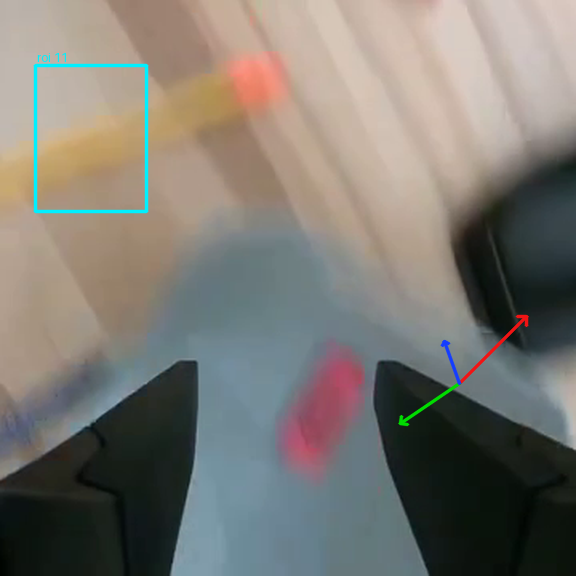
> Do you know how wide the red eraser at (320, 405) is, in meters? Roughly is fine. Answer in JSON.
{"result_m": 0.03}
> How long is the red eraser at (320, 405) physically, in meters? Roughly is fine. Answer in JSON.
{"result_m": 0.06}
